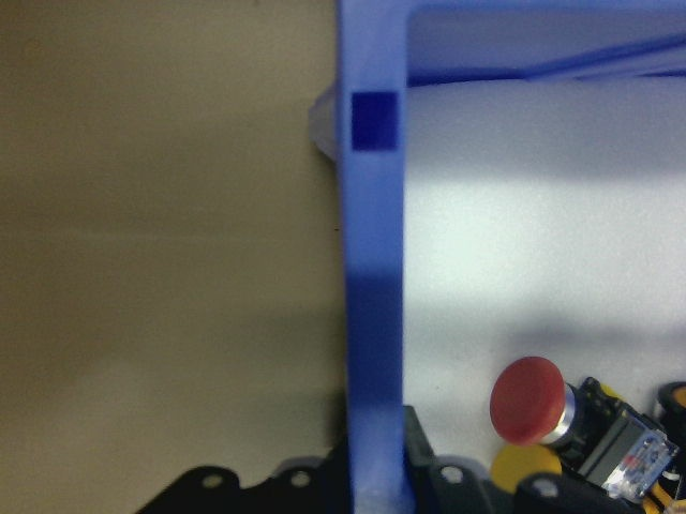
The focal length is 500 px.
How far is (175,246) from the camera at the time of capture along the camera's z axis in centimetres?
22.3

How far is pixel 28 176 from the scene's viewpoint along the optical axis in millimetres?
211

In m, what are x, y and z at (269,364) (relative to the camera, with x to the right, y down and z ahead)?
(-0.038, 0.052, 0.240)

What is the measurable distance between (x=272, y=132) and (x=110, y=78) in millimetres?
69

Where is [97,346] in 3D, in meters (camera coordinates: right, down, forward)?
(-0.116, 0.042, 0.229)

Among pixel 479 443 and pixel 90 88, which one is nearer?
pixel 90 88

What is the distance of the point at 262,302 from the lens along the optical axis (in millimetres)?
233

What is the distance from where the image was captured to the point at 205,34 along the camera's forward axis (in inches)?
8.10

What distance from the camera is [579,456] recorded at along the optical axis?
21.8cm

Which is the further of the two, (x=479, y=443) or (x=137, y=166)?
(x=479, y=443)

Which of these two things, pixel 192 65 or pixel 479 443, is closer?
pixel 192 65

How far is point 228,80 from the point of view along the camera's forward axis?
0.690ft

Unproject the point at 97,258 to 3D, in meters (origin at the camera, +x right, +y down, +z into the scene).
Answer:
(-0.111, 0.001, 0.220)

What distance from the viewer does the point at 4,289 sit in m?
0.220

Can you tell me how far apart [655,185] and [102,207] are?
0.253 m

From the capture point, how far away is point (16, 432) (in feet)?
0.770

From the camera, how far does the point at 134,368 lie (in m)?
0.233

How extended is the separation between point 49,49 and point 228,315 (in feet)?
0.438

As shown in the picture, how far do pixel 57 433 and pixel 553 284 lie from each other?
248 mm

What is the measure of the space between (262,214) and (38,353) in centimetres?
12.2

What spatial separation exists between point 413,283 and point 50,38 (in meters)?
0.183
